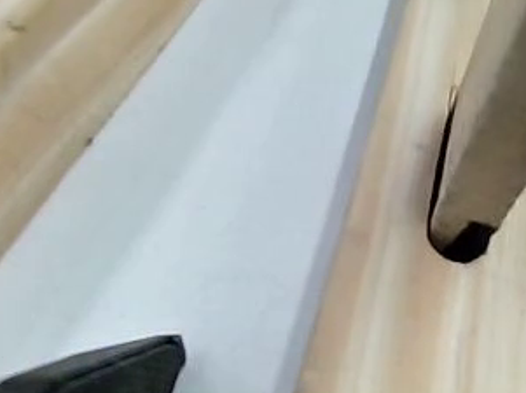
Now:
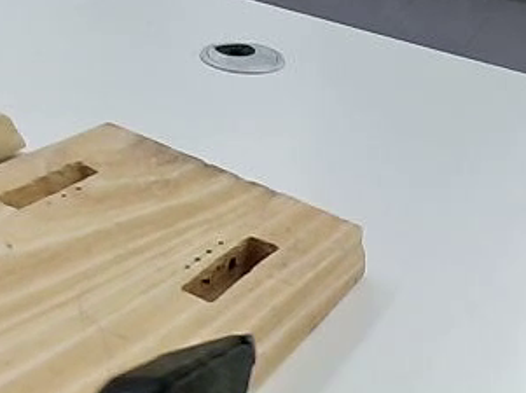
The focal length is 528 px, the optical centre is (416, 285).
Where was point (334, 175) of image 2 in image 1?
out of view
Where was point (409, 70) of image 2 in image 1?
out of view
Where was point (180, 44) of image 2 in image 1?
out of view
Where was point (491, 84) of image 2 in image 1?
out of view
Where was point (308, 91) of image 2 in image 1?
out of view
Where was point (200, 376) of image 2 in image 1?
on the gripper
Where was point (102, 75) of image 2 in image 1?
out of view
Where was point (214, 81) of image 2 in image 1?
out of view
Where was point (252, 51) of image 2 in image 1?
out of view
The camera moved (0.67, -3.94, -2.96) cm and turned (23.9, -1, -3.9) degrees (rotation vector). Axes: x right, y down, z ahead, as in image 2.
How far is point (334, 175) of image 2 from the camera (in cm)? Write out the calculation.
In image 1: out of view, so can't triangulate
Estimated depth ≈ 27.9 cm
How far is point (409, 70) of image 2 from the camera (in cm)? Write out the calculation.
In image 1: out of view, so can't triangulate
Estimated depth ≈ 38.7 cm
